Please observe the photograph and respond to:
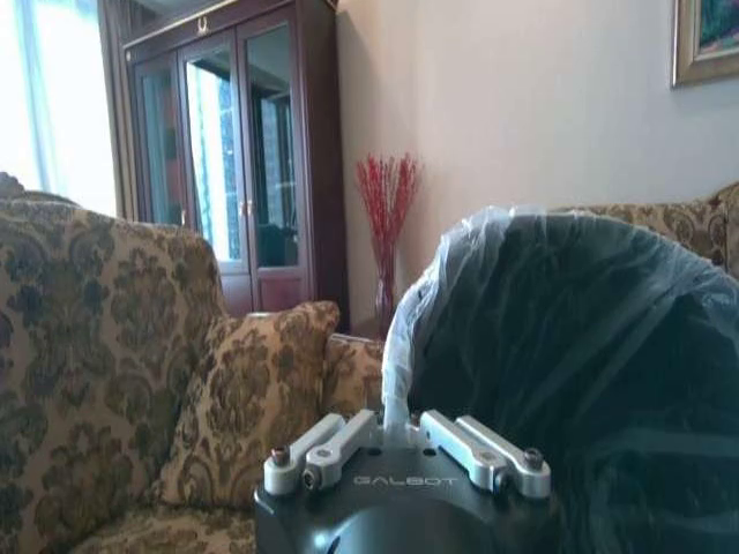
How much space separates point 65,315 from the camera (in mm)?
815

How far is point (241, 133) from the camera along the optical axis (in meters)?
2.276

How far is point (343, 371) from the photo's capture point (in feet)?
3.122

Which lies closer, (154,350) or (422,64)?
(154,350)

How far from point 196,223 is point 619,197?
2.488 meters

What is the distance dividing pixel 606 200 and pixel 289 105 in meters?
1.749

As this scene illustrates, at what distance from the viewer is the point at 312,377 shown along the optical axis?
0.907m

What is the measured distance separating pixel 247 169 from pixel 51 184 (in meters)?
1.301

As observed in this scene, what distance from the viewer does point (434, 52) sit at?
219.3 cm

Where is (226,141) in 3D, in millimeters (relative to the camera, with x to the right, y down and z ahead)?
(-933, -658, 2381)

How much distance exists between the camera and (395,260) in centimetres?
236.0

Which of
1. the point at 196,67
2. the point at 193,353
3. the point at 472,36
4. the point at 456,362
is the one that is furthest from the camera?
the point at 196,67

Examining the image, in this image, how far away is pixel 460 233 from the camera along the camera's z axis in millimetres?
217

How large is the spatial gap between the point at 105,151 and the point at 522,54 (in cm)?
280.4

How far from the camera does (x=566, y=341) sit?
0.231m

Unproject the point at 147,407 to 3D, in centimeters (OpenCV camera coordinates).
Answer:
(-56.3, 24.0, 92.8)

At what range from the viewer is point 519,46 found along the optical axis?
2011mm

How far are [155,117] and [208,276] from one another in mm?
2009

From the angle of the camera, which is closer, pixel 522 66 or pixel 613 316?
pixel 613 316

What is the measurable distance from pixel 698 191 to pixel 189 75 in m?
2.922

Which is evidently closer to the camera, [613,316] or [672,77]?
[613,316]

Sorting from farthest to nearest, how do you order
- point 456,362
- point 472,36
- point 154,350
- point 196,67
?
1. point 196,67
2. point 472,36
3. point 154,350
4. point 456,362

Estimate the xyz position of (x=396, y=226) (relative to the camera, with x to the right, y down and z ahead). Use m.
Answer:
(0.134, -0.231, 2.201)
